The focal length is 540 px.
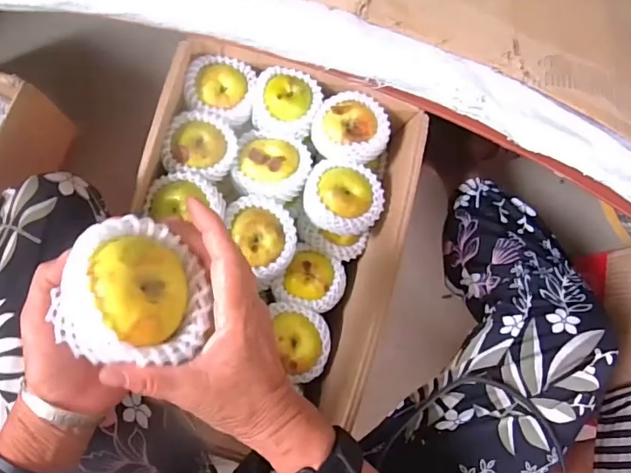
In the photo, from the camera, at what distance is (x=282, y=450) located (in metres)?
0.301

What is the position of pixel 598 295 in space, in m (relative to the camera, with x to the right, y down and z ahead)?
(0.437, 0.062, 0.733)

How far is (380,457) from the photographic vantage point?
0.414m

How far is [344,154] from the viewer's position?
1.859ft

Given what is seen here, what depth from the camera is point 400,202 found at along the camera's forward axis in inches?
21.45

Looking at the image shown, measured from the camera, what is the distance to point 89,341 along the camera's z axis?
26.2 centimetres

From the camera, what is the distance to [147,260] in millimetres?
279

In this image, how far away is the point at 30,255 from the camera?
379mm

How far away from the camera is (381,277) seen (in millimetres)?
538

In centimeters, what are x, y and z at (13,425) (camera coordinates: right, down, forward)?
(-17.2, 10.6, 25.8)

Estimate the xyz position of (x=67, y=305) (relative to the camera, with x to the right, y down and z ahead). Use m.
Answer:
(-0.132, 0.035, 0.263)

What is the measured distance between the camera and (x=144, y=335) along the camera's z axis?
0.878ft
